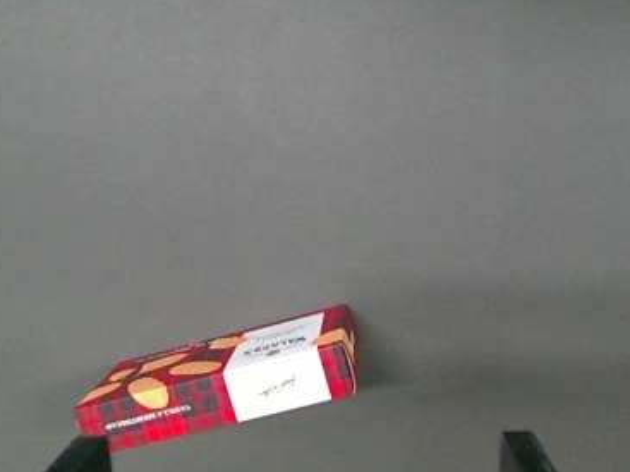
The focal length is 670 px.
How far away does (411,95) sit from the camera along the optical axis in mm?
526

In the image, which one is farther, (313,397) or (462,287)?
(462,287)

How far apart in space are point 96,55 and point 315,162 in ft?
0.64

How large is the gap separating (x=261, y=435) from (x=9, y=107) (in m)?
0.34

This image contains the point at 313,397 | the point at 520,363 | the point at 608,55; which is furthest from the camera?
the point at 520,363

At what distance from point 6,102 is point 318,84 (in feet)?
0.83

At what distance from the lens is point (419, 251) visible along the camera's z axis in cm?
54.9

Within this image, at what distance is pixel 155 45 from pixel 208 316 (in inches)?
8.92

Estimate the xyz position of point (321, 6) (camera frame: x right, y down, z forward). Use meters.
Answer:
(0.006, -0.181, 0.519)

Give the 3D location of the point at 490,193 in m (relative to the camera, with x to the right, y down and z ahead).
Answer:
(0.143, -0.035, 0.535)

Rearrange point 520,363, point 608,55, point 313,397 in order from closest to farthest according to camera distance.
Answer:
point 313,397
point 608,55
point 520,363

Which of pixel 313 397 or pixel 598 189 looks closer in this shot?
pixel 313 397

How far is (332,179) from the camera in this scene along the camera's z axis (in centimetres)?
54.3

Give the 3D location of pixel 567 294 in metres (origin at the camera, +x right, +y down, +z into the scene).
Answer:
(0.211, 0.049, 0.547)

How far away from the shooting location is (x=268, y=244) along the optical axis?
55.8cm

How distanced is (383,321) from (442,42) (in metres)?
0.23

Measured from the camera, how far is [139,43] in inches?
21.04

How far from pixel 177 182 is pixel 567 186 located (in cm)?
31.8

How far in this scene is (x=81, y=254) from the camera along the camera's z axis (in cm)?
56.9

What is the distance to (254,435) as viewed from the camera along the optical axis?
586 millimetres

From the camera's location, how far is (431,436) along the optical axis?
579mm

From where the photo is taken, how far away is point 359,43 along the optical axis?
1.711ft

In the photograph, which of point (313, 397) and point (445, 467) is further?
point (445, 467)
